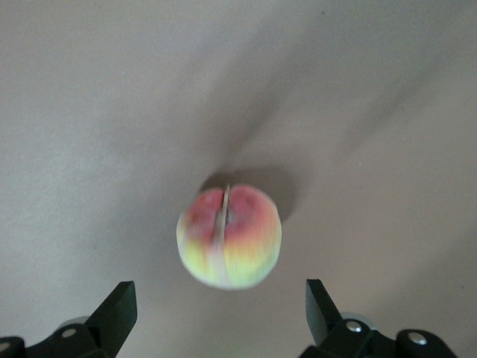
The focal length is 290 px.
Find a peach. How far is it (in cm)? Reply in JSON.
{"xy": [229, 231], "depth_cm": 18.3}
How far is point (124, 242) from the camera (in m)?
0.257
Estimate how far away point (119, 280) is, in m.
0.276
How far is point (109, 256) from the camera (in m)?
0.263
